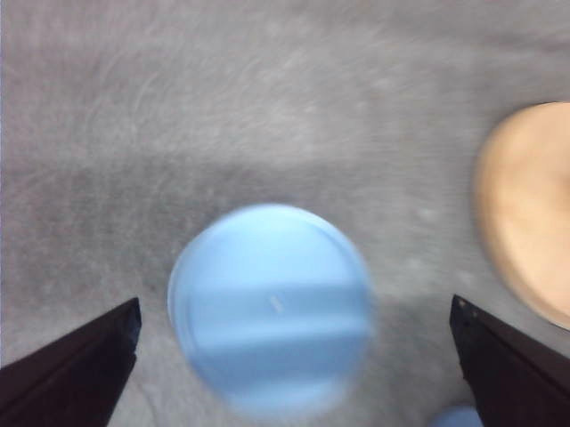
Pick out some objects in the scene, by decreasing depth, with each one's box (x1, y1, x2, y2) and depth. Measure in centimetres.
- round wooden disc: [476, 102, 570, 329]; 25.5 cm
- light blue round lid: [168, 205, 372, 418]; 11.8 cm

